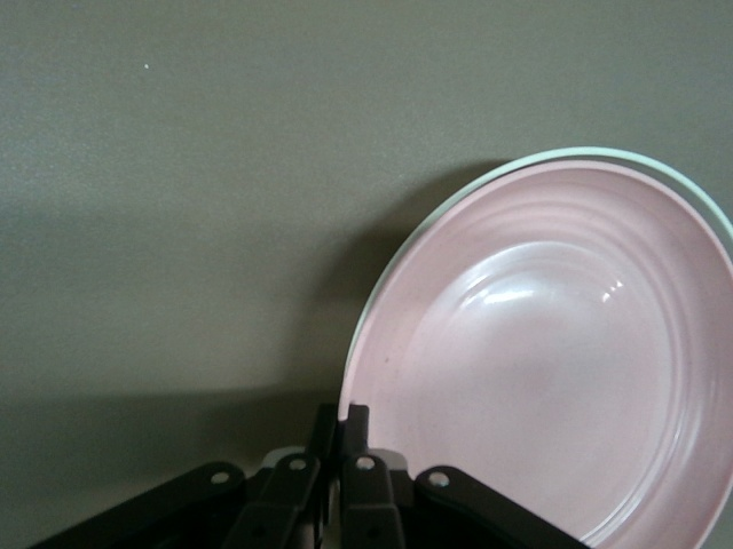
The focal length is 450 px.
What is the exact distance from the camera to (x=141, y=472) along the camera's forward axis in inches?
6.55

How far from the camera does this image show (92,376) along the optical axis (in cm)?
15.8

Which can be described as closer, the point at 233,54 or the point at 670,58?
the point at 233,54

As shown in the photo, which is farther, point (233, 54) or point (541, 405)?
point (541, 405)

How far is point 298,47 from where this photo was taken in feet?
0.525

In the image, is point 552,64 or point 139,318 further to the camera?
point 552,64

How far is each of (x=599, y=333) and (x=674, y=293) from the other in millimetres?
34

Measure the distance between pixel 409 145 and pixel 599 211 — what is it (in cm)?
7.6

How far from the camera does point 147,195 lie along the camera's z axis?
0.154 meters

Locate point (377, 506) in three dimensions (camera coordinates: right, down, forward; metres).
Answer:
(0.002, 0.048, 0.094)

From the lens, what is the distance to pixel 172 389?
16.5 cm

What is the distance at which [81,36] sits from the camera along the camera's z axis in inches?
5.62

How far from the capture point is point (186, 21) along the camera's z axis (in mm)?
150

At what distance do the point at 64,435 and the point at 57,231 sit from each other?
0.239 ft

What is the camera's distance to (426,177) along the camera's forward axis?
0.179 m

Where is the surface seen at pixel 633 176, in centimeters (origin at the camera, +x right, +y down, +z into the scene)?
(9.3, -3.6, 15.6)

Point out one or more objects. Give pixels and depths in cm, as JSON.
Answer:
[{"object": "pink plate", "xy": [550, 344], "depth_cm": 18.2}]

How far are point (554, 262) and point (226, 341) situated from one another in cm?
13.0
